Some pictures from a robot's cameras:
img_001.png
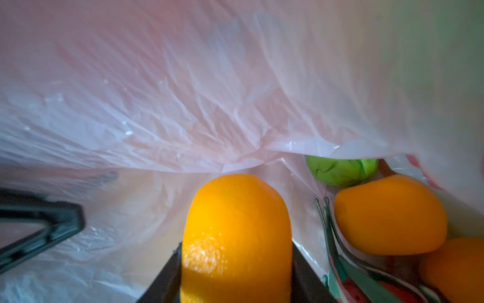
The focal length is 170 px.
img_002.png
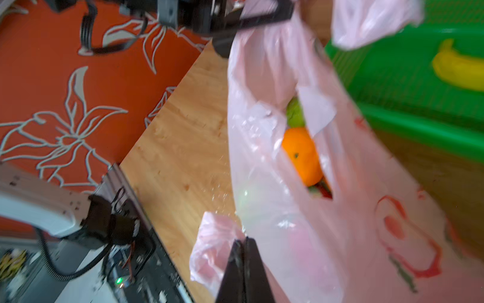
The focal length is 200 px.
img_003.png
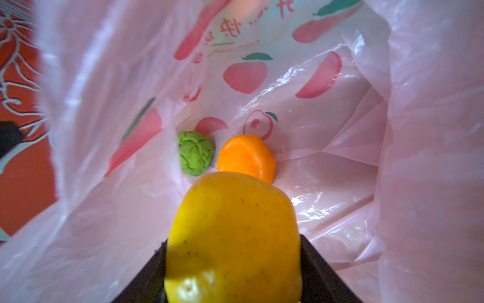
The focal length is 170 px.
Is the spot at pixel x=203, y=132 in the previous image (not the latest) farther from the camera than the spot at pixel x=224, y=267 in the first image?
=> yes
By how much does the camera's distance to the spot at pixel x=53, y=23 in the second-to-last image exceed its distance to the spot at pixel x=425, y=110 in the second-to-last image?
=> 7.6 in
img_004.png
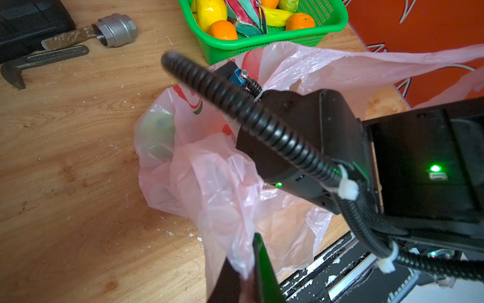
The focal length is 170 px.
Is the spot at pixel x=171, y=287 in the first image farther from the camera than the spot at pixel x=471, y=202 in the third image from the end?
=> no
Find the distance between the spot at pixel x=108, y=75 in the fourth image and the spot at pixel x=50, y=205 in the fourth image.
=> 8.8 in
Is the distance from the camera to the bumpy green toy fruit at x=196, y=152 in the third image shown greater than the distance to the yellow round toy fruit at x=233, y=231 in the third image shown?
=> yes
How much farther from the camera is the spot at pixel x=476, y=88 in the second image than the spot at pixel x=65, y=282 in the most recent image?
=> 1.9 in
